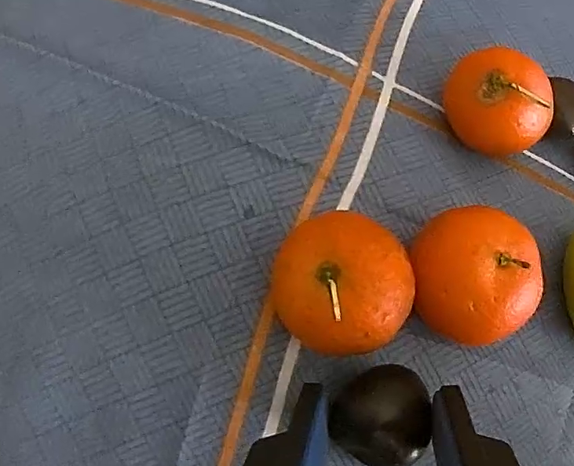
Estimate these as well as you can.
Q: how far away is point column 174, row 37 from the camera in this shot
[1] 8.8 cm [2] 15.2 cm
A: 2
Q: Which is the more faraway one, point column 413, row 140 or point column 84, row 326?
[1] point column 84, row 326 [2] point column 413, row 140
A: 2
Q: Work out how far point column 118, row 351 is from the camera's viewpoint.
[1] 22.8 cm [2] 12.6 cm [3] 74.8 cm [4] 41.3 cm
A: 2
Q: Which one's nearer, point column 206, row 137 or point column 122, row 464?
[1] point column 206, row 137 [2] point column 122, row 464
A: 2
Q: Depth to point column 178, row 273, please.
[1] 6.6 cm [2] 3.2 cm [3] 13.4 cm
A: 3
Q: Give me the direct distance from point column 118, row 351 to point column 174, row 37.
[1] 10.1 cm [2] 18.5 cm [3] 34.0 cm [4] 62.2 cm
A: 1
